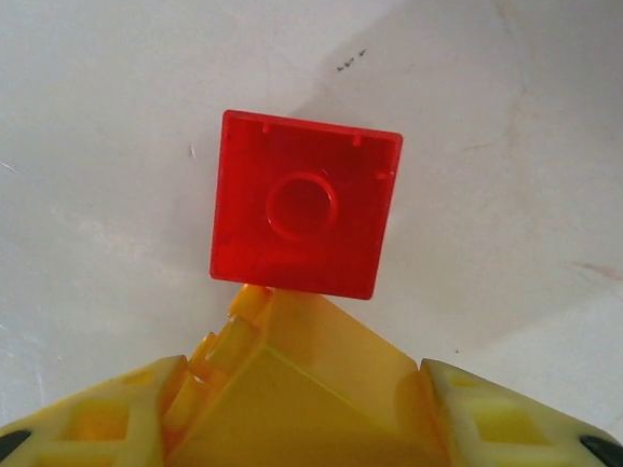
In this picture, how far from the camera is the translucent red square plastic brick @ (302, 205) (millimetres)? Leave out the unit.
79

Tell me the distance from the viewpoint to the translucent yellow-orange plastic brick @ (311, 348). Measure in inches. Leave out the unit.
3.2

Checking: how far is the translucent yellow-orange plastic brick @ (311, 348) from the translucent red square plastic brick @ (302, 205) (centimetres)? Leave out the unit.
2.7

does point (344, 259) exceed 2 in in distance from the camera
Yes.

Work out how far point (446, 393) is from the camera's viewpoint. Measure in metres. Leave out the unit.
0.077

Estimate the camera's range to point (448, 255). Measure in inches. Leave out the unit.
4.1

